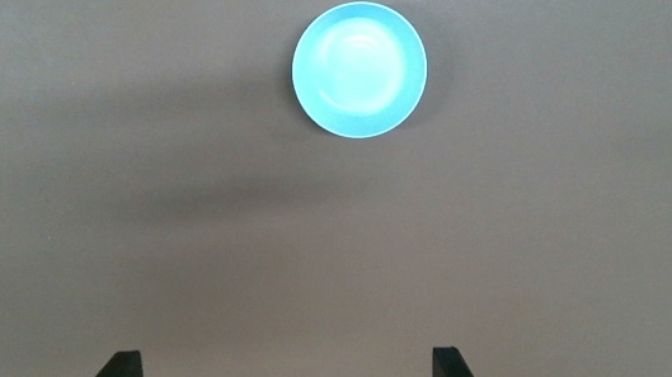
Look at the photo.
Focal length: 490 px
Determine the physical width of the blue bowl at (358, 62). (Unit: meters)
0.12 meters.
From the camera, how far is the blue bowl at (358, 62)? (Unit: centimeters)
47 centimeters.
